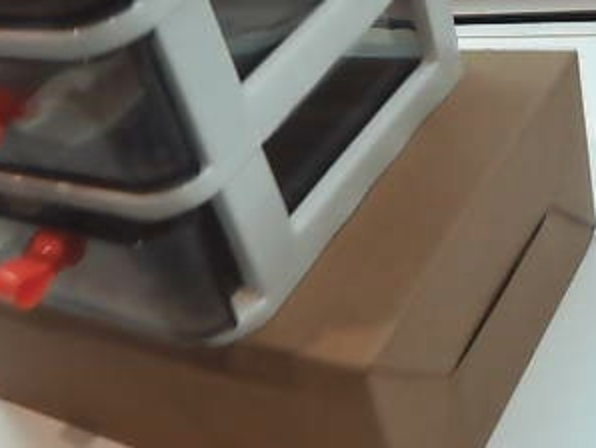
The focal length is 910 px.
**Question:** If I'm looking through this camera, how far away is the point at 563,259 (cm)? Leave out the unit.
**Answer:** 37

**Question:** At what distance from the camera does the point at 387,247 appear (cm)? Leave out the unit.
**Answer:** 29

**Question:** How far does the point at 387,63 lie from the point of view of this shot (cm)? Leave out the unit.
**Answer:** 34

**Question:** How far back from the lens is the point at 165,221 (cm)? Leave out the unit.
**Answer:** 25

**Question:** Say the depth of the point at 485,119. Use cm. Leave out the unit.
**Answer:** 33

**Question:** Estimate the real-world distance between the point at 563,259 and the point at 467,61. Use cm. Leave out the unit.
**Answer:** 9

